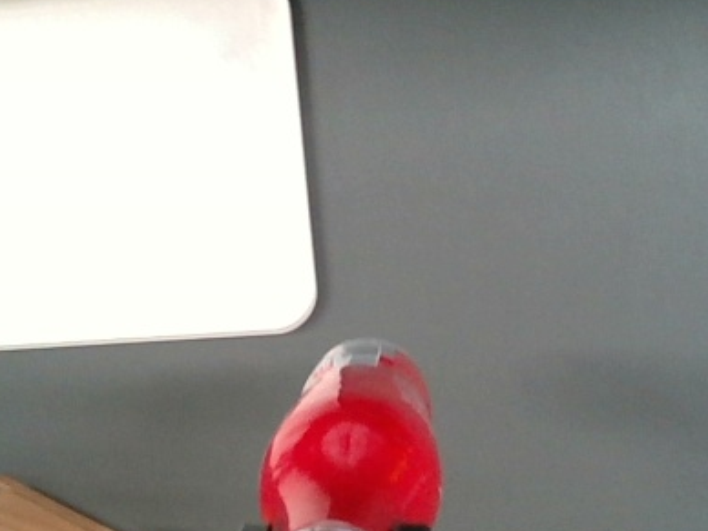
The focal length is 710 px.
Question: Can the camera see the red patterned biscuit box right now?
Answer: No.

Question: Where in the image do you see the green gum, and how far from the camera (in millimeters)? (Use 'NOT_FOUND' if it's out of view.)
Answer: NOT_FOUND

